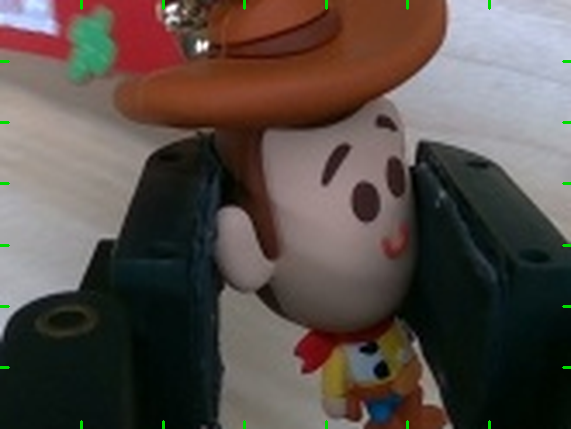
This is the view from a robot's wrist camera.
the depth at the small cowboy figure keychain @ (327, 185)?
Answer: 9.2 cm
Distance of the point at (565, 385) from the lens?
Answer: 7.9 cm
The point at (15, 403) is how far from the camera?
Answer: 6.1 cm
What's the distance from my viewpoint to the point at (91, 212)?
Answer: 16.3 cm
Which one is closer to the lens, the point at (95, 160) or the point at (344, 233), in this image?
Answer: the point at (344, 233)
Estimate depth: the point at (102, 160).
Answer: 16.2 cm
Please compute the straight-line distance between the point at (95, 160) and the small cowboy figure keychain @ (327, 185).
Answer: 8.5 cm
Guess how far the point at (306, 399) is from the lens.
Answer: 17.0 cm
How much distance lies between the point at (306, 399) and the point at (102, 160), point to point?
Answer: 6.9 cm
